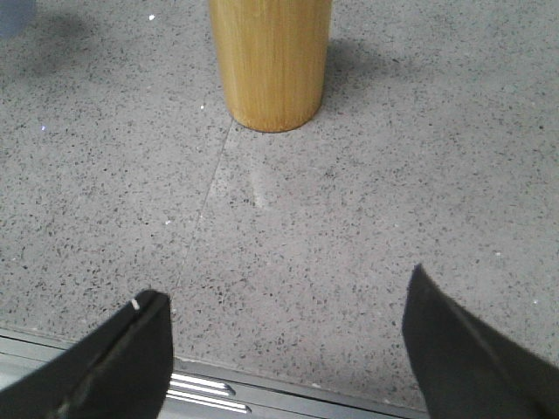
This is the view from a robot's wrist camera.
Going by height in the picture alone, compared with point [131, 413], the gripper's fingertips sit higher.
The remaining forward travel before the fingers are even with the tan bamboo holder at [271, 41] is 18 centimeters.
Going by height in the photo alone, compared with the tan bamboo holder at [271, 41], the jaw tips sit lower.
